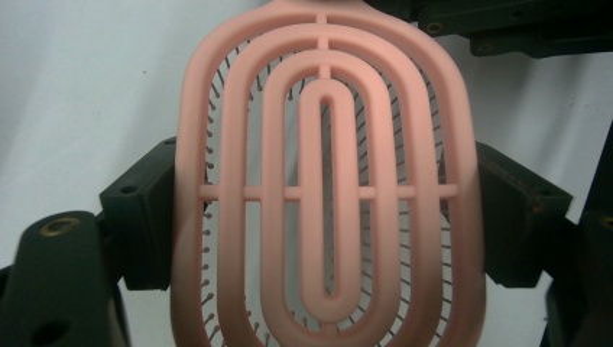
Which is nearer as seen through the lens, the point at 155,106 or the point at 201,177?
the point at 201,177

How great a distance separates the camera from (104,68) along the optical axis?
0.15m

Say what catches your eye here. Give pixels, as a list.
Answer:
- hairbrush (326, 195)

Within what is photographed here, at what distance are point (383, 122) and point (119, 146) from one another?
0.424 feet

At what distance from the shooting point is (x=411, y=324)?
0.234 feet

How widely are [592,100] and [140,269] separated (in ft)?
0.63

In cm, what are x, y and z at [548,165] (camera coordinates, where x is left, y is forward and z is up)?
(-11.2, 14.4, 0.4)

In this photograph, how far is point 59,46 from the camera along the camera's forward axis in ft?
0.49

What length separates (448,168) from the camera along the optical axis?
0.08 m

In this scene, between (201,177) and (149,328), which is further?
(149,328)

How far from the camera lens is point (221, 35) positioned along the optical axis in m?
0.08

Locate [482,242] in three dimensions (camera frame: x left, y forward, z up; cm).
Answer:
(-4.2, 7.4, -1.6)

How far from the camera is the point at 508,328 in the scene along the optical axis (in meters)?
0.14

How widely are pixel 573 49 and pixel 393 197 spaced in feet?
0.30

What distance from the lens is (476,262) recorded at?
73mm

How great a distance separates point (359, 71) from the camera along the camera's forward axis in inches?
3.01

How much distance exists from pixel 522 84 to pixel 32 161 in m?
0.23
